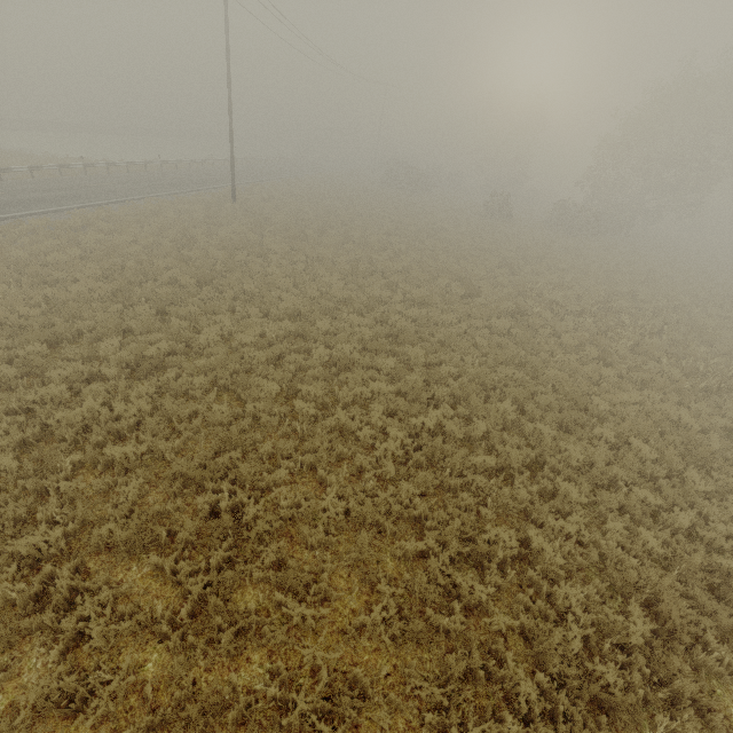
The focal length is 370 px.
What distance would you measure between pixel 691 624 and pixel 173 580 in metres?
7.92

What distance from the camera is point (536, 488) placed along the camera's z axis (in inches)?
306

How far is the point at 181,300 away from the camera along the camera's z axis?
42.8 feet

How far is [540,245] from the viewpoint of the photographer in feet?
96.1

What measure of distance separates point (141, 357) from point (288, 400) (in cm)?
401

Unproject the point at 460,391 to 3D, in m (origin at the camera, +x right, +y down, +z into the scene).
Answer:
(2.61, 0.68, 10.13)

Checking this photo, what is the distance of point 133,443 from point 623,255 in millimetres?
34975

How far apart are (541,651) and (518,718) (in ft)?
2.87

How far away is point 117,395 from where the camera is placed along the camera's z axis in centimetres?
871

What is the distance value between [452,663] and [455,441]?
468 cm

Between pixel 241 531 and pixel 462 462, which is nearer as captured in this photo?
pixel 241 531

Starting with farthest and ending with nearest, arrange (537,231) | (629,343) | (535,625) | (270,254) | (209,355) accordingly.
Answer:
(537,231) > (270,254) > (629,343) > (209,355) > (535,625)

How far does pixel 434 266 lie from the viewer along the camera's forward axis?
66.8ft

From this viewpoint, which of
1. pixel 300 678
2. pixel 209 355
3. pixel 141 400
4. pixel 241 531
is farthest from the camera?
pixel 209 355

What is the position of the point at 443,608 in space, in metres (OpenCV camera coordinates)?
(1.21, 3.78, 5.71)

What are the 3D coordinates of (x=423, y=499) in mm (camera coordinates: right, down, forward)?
(1143, 2691, 7391)

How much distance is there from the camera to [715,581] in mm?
6188

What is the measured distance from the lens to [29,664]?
14.8ft

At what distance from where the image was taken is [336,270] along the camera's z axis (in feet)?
57.2

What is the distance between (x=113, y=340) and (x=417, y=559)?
9.22 m

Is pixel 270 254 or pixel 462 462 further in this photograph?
pixel 270 254

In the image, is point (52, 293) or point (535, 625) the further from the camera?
point (52, 293)
